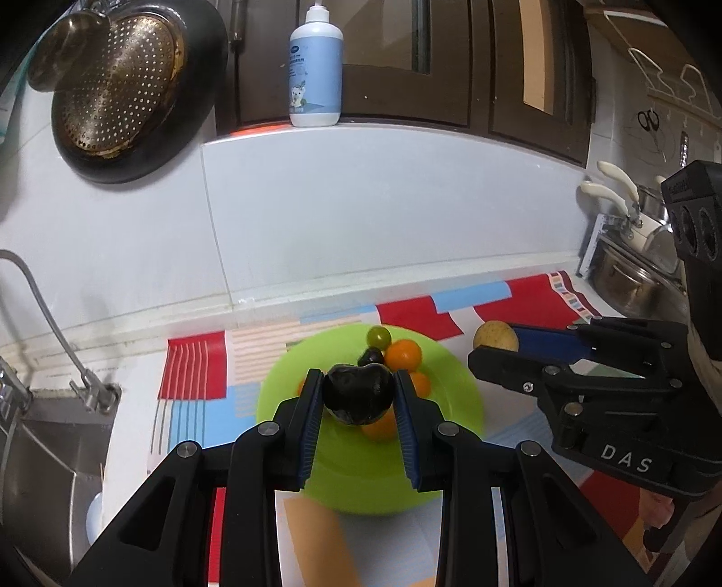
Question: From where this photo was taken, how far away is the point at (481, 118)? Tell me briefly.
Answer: The distance between the lens and the point at (481, 118) is 0.335 m.

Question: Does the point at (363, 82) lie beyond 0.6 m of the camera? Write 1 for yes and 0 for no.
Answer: 0

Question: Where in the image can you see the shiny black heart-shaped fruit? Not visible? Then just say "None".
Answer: (359, 397)

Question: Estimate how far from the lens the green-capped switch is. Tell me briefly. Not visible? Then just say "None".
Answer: None

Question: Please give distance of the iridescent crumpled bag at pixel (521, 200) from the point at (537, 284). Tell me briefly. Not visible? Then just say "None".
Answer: None

